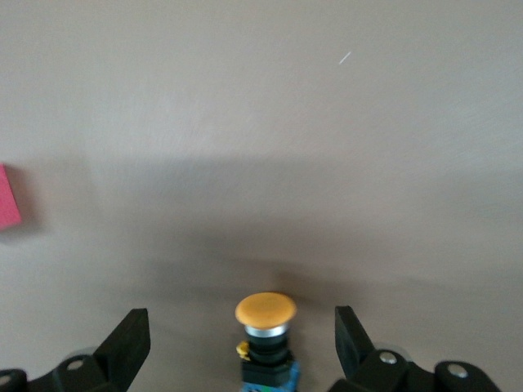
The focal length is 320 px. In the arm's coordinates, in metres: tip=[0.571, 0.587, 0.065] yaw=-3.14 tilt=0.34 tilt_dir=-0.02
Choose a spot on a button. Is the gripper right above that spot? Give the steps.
Button: at (266, 336)
Where the gripper would land: (277, 272)
Gap right in the picture ~ 0.003 m
Gap up in the picture ~ -0.029 m
Picture right, in the arm's axes = (cos(yaw), sin(yaw)) = (cos(-3.14), sin(-3.14)) = (-1.000, -0.002)
Picture up, in the arm's axes = (-sin(yaw), cos(yaw)) = (0.002, -1.000)
Move = gap right * picture right + gap up * picture up = 0.003 * (-1.000, -0.002) + (-0.029) * (0.002, -1.000) = (-0.003, 0.029) m
New position = tip + move = (0.571, 0.587) + (-0.003, 0.029) = (0.568, 0.616) m
Distance to move = sqrt((-0.003)**2 + 0.029**2) = 0.029 m
Lined up (within 0.02 m)? 0.029 >= 0.02, so no
